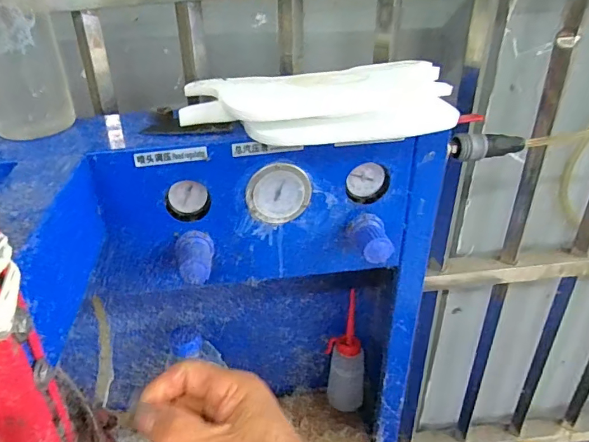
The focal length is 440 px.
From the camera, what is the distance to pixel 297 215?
0.415 meters

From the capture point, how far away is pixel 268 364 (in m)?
0.641

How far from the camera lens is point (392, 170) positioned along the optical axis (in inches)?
16.41

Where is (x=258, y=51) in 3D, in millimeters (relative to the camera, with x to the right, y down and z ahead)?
(-50, -223, 588)

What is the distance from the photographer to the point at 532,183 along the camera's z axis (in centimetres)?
60.7

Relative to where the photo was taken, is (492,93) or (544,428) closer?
(492,93)

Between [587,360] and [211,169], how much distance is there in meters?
0.761

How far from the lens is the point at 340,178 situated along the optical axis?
40.8cm

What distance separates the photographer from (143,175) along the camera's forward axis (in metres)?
0.368

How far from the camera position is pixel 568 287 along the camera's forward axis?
70.2cm

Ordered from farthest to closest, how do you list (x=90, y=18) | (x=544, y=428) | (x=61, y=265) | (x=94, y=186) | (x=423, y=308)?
(x=544, y=428) > (x=423, y=308) > (x=90, y=18) > (x=94, y=186) > (x=61, y=265)

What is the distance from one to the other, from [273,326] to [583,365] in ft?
1.847

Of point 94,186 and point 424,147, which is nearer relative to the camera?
point 94,186

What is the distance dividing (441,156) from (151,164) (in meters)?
0.257

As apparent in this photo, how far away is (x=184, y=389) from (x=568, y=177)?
0.605 m

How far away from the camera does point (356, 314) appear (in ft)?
2.024

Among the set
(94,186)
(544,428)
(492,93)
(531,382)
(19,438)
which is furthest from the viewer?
(544,428)

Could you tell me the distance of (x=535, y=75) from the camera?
0.563m

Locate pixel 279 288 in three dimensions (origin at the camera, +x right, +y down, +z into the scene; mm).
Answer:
(-23, 90, 594)

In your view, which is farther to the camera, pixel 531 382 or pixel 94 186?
pixel 531 382

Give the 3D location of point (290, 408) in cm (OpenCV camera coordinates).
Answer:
(-1.0, 26.9, 64.2)

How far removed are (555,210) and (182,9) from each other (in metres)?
0.569

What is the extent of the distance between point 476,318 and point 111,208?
0.590 meters
